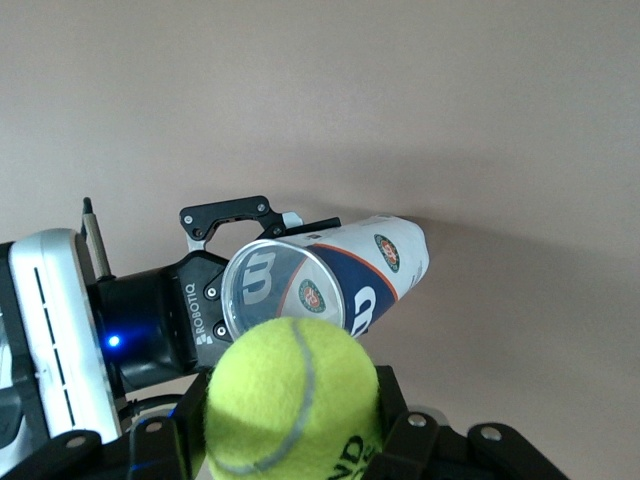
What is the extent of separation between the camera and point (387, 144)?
1.217 ft

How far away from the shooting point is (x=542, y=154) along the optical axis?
306mm

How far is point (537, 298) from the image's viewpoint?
0.329 m

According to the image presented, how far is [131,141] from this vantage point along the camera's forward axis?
580 mm

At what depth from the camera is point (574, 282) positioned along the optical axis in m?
0.312

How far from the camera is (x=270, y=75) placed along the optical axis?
0.425m

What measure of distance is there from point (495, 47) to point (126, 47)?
0.493 meters

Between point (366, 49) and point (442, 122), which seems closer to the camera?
point (442, 122)

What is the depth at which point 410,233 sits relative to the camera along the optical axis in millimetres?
323

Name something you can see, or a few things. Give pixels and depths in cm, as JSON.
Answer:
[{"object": "yellow ball", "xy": [293, 399], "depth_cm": 11.4}]

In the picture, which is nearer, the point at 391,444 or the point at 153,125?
the point at 391,444

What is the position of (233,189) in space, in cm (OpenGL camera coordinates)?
(-11.2, 6.6, -48.9)

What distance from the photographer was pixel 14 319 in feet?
0.545

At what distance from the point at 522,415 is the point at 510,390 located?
0.084 ft

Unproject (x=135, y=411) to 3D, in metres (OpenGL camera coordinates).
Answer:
(-0.102, -0.092, -0.209)

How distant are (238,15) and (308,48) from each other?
0.344 feet

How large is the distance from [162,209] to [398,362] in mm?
398

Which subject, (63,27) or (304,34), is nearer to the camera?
(304,34)
